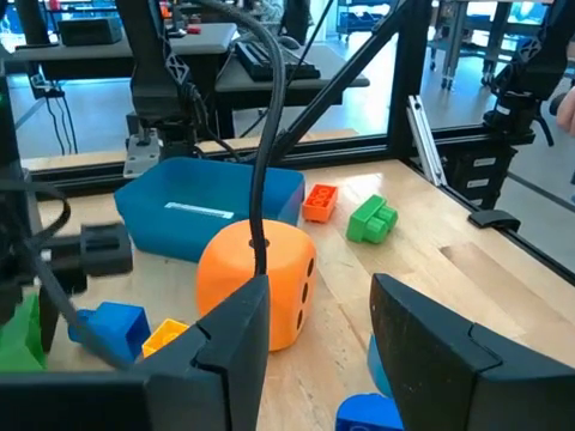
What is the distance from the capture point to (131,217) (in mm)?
406

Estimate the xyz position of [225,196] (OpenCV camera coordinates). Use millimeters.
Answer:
(-77, -23, 479)

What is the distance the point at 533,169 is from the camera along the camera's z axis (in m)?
2.656

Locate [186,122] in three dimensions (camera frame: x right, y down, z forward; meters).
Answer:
(-0.146, -0.133, 0.556)

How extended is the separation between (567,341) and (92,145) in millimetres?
3021

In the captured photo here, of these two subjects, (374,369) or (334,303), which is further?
(334,303)

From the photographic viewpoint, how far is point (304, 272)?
298 millimetres

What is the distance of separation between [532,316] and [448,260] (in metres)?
0.096

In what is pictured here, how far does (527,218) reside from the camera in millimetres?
2115

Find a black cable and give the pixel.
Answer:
(268, 132)

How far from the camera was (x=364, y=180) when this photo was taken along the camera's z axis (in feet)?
1.955

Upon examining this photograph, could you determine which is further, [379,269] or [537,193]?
[537,193]

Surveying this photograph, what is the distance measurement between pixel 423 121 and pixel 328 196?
8.99 inches

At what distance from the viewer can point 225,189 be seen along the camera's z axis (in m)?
0.476

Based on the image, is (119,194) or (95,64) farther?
(95,64)

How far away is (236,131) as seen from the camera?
946 millimetres

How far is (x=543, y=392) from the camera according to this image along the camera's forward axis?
44mm

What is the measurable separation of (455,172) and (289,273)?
0.533m
